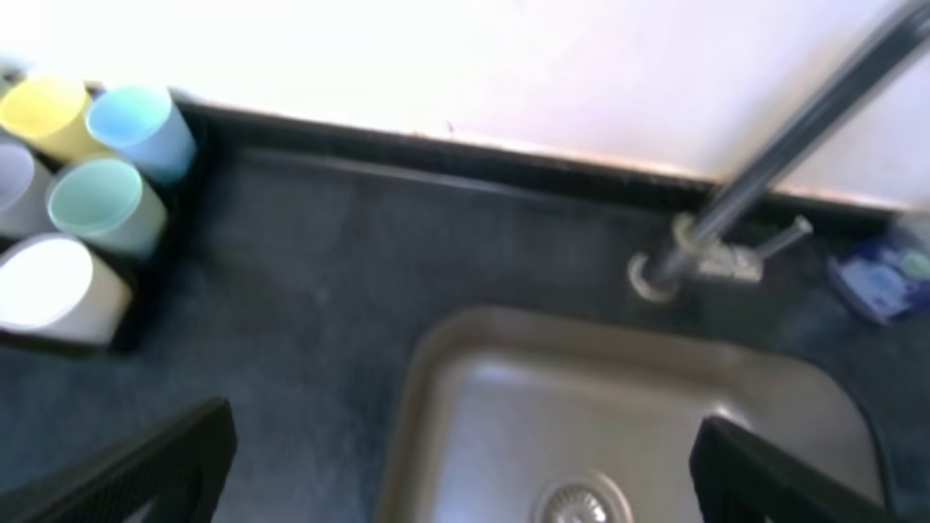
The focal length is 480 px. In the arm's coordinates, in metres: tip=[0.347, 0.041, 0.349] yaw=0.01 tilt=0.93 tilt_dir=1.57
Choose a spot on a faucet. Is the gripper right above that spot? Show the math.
Faucet: at (786, 146)
Where the gripper would land: (460, 473)
Offset right in the image ≈ 0.186 m
Offset up in the image ≈ 0.174 m
Image right, in the arm's axes = (cos(yaw), sin(yaw)) = (cos(0.01), sin(0.01)) = (1.000, 0.010)
Image up, in the arm's axes = (-sin(yaw), cos(yaw)) = (-0.010, 1.000)
Move = offset right · image right + offset up · image up = 0.186 · (1.000, 0.010) + 0.174 · (-0.010, 1.000) = (0.184, 0.176) m
Target = tip + move = (0.347, 0.041) + (0.184, 0.176) = (0.531, 0.217) m
Length of the move = √(0.184² + 0.176²) = 0.255 m
Lined up (within 0.02 m)? 0.255 ≥ 0.02, so no
